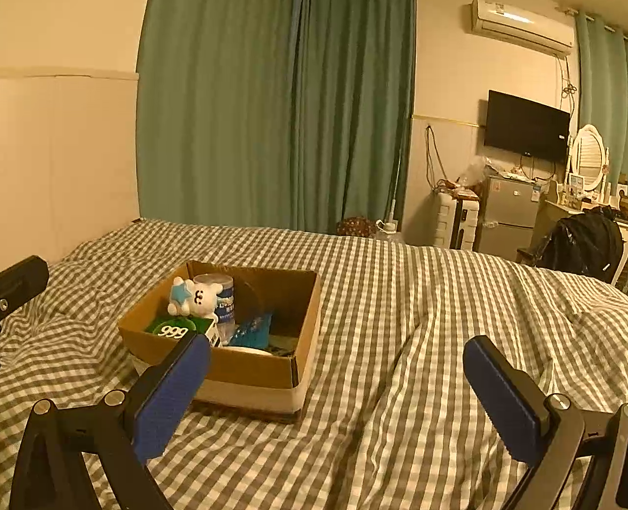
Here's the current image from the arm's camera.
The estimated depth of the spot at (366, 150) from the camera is 2300 mm.
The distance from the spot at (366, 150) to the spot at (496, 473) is 2363 mm.
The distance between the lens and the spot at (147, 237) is 772 mm.
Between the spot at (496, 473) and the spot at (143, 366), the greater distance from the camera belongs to the spot at (143, 366).
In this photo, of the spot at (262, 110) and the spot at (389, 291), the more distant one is the spot at (262, 110).
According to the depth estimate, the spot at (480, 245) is 1795 mm from the camera.
